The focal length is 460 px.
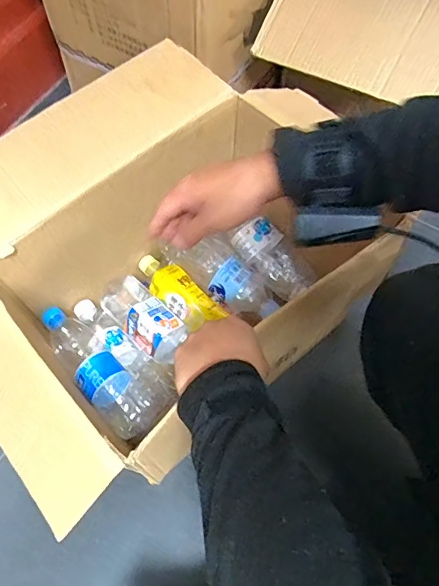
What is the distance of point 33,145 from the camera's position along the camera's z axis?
553mm

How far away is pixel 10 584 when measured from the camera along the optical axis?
0.62 m

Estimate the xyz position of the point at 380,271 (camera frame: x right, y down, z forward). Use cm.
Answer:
(18.4, -2.6, 56.9)

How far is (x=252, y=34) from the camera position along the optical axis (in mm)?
776

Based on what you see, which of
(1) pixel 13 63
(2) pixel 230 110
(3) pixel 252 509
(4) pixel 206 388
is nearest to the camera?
(3) pixel 252 509

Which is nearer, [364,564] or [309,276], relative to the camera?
[364,564]

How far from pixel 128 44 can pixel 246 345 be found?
1.915ft

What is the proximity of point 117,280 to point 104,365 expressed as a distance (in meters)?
0.19

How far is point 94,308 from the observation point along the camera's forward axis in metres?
0.70

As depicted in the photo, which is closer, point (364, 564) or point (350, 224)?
point (364, 564)

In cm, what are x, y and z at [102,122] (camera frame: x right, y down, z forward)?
(-15.0, -21.9, 57.6)

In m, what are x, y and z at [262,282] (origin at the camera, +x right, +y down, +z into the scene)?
(0.066, -0.018, 0.754)

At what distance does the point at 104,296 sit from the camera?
2.369 ft

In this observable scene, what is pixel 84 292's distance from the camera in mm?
714

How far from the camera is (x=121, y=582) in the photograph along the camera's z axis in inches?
24.80

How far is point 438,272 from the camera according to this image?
1.687ft

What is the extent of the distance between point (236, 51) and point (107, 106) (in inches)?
12.18

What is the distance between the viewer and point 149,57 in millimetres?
614

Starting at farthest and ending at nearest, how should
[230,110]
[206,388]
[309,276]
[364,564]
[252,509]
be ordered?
[309,276], [230,110], [206,388], [252,509], [364,564]

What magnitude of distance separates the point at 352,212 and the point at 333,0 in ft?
1.61

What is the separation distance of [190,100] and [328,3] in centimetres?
29.8

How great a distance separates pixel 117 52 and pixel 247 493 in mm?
766

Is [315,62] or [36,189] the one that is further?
[315,62]
